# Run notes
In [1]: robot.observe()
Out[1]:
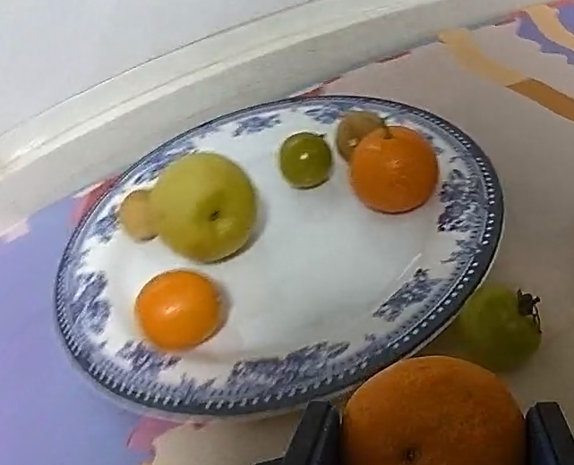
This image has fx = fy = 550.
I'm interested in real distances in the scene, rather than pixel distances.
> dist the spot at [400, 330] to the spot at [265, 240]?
about 3.6 inches
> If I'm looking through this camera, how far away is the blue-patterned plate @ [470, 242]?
about 8.4 inches
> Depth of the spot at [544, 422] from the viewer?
about 3.8 inches
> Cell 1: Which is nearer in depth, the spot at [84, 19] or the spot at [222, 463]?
the spot at [222, 463]
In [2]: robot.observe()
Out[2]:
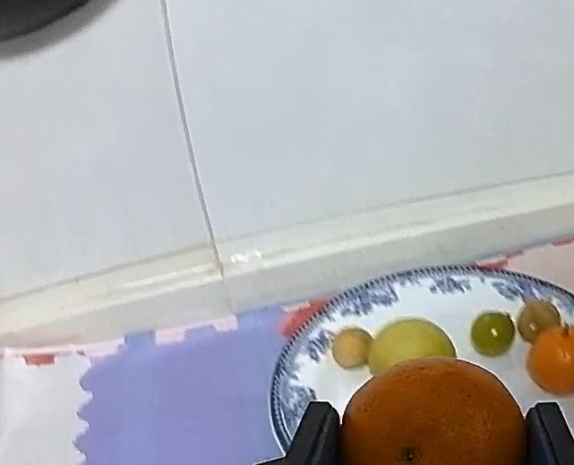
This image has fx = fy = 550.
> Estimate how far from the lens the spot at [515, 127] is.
about 14.8 inches
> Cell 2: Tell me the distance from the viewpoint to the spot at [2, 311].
about 15.3 inches
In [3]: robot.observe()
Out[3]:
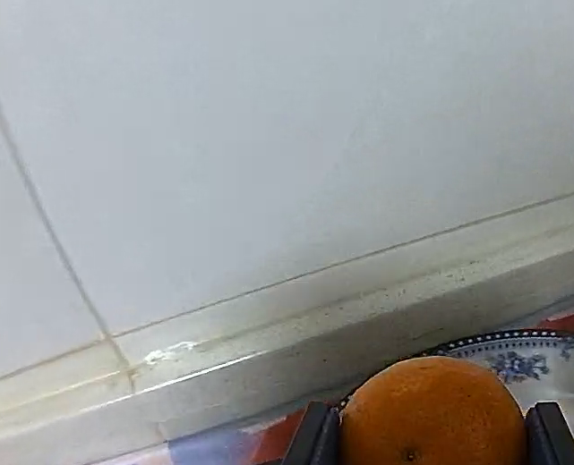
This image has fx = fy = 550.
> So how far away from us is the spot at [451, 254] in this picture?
about 8.9 inches
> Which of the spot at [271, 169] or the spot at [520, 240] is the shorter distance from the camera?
the spot at [271, 169]
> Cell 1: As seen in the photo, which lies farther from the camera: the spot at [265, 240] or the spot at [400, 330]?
the spot at [265, 240]
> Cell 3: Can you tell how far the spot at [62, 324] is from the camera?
about 8.0 inches
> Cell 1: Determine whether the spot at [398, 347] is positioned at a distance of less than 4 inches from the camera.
no
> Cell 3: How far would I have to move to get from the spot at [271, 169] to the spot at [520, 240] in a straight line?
about 4.7 inches
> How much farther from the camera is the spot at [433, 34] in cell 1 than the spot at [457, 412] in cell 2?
10.9 inches
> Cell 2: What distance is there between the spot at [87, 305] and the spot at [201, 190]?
about 4.7 inches
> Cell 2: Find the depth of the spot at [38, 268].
about 15.0 inches
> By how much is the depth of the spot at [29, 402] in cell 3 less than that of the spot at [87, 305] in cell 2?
6.8 inches
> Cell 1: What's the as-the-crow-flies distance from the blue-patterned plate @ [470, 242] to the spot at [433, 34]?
about 8.9 inches
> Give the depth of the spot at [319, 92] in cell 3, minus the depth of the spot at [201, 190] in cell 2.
-7.7 inches
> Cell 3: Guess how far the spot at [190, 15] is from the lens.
about 6.0 inches
